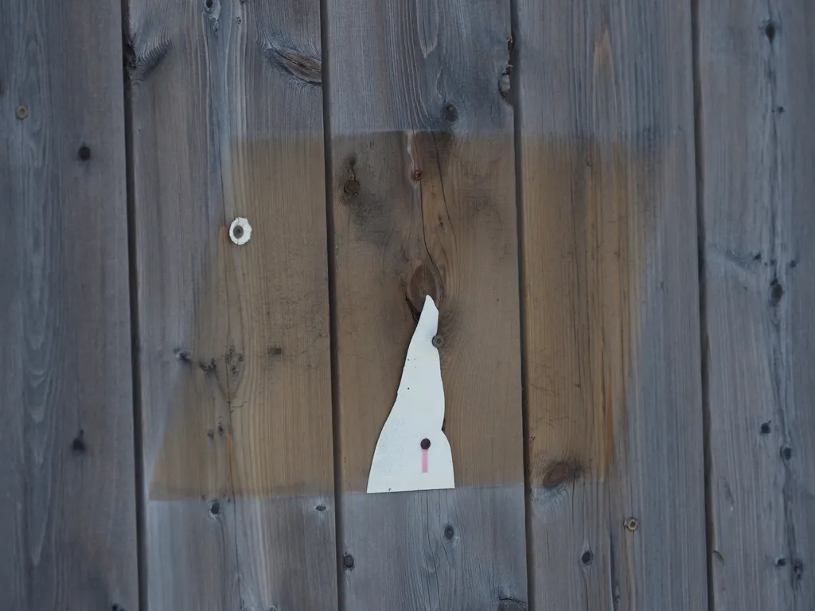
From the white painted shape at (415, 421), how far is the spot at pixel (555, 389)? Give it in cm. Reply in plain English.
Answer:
A string stretched from the white painted shape at (415, 421) to the spot at pixel (555, 389) would measure 10.9 centimetres.
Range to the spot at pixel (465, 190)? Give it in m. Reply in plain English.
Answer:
In this image, the depth of the spot at pixel (465, 190) is roughly 0.878 metres.
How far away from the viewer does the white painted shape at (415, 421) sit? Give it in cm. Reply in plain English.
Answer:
The range from the camera to the white painted shape at (415, 421) is 87.0 centimetres.
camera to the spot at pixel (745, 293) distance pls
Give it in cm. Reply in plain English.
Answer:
The distance between the lens and the spot at pixel (745, 293) is 91.0 centimetres.
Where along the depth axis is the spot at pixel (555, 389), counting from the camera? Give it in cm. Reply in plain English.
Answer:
The spot at pixel (555, 389) is at a depth of 88.5 centimetres.
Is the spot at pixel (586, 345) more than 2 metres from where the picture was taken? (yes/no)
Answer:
No
